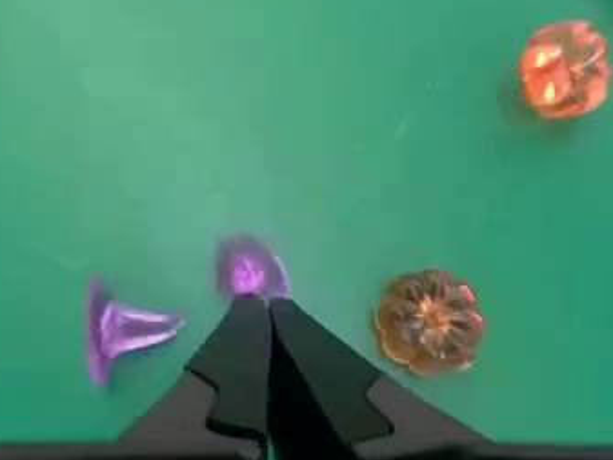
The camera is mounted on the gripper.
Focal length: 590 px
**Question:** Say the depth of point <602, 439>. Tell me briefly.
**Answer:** The photo places point <602, 439> at a depth of 14.1cm.

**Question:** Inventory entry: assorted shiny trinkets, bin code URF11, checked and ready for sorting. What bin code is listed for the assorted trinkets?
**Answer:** The bin code is URF11.

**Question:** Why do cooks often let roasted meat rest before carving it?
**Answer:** Resting helps the meat keep more of its juices when it is cut.

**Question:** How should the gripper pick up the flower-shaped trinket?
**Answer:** Grip it gently by opposite edges.

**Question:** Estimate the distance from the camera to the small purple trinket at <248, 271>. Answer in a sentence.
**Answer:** The scene depth at the small purple trinket at <248, 271> is 14.3cm.

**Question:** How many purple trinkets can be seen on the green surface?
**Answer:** There are two purple trinkets.

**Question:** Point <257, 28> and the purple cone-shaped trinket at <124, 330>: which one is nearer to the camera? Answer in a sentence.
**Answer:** When point <257, 28> and the purple cone-shaped trinket at <124, 330> are compared by distance to the camera, the closer is the purple cone-shaped trinket at <124, 330>.

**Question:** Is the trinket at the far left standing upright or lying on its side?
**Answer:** It is lying on its side.

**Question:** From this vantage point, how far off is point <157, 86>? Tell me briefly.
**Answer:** The scene depth at point <157, 86> is 15.6cm.

